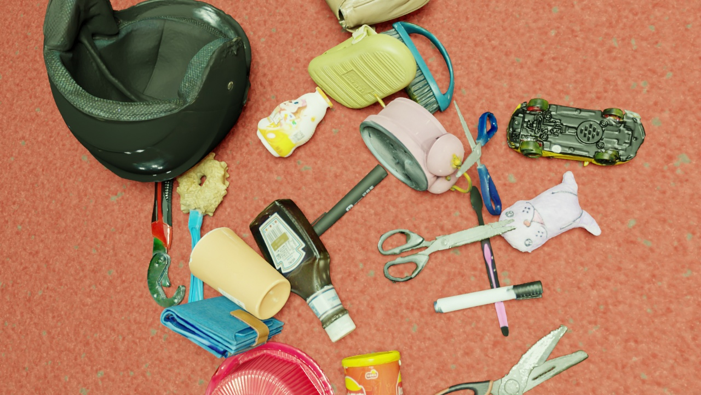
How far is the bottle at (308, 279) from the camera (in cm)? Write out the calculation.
Edges: (263, 209), (350, 333)
Real span across the line of sight ≈ 19.8 cm
Span in pixels = √((350 − 263)² + (333 − 209)²) = 151 px
Focal length ≈ 500 px
Distance from the camera = focal length × real span / span in pixels = 500 × 19.8 / 151 = 65.6 cm
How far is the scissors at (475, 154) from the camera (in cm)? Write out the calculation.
Edges: (487, 111), (491, 214)
Real span across the line of sight ≈ 12.3 cm
Span in pixels = √((491 − 487)² + (214 − 111)²) = 103 px
Distance from the camera = focal length × real span / span in pixels = 500 × 12.3 / 103 = 59.7 cm
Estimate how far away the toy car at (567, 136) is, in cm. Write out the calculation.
Edges: (508, 123), (643, 141)
Real span across the line of sight ≈ 16.8 cm
Span in pixels = √((643 − 508)² + (141 − 123)²) = 136 px
Distance from the camera = focal length × real span / span in pixels = 500 × 16.8 / 136 = 61.8 cm
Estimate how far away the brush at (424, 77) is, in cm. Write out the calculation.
Edges: (405, 21), (442, 111)
Real span across the line of sight ≈ 13.0 cm
Span in pixels = √((442 − 405)² + (111 − 21)²) = 97 px
Distance from the camera = focal length × real span / span in pixels = 500 × 13.0 / 97 = 67.0 cm
